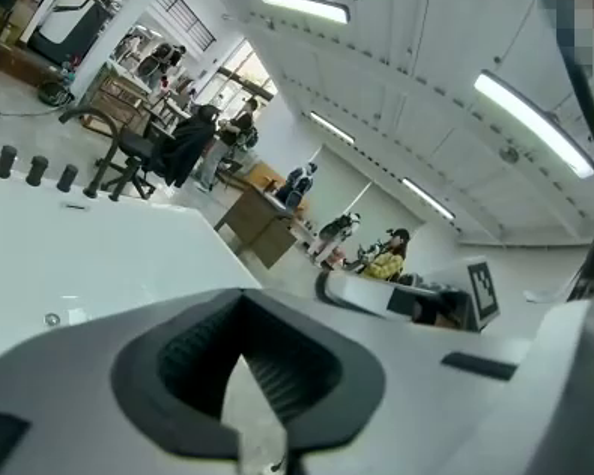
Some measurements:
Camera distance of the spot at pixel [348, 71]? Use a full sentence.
The spot at pixel [348, 71] lies at roughly 2.60 meters from the camera.
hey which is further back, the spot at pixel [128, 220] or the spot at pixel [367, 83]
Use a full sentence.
In this photo, of the spot at pixel [128, 220] and the spot at pixel [367, 83], the more distant one is the spot at pixel [367, 83].
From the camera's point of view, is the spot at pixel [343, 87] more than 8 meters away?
No.
